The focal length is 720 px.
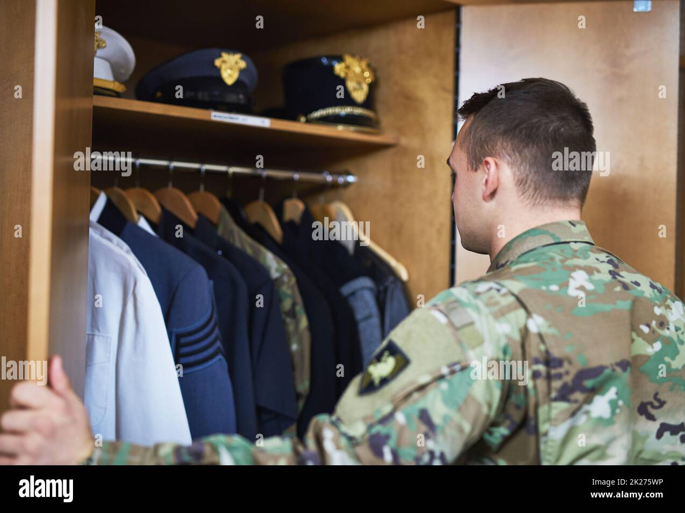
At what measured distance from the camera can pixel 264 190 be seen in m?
2.33

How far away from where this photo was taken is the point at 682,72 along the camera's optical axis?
2.13 meters

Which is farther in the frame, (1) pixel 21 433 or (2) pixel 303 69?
(2) pixel 303 69

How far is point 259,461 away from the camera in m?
0.77

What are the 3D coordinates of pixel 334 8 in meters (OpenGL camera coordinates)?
(-0.02, 0.65, -1.87)

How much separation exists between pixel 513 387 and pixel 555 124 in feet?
1.41

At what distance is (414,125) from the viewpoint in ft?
6.34

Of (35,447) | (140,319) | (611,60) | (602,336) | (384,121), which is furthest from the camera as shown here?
(384,121)

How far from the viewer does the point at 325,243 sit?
1.93 m

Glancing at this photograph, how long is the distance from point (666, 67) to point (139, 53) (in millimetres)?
1444

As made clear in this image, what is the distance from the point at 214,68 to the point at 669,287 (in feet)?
3.99

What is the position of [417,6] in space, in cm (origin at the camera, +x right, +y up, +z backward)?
(19, 64, -182)

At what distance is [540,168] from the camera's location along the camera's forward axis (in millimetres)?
1051

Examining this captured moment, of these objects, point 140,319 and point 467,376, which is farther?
point 140,319

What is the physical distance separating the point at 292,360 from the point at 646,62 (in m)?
1.09

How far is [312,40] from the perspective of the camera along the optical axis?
2.14 meters

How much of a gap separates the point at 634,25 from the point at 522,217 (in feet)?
2.99

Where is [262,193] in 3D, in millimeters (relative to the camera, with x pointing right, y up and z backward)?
(-232, 185, -2083)

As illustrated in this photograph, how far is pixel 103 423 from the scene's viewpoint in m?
1.33

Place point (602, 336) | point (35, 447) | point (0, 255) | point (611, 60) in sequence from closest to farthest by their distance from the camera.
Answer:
point (35, 447) → point (602, 336) → point (0, 255) → point (611, 60)

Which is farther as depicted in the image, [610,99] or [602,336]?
[610,99]

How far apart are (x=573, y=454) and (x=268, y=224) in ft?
3.92
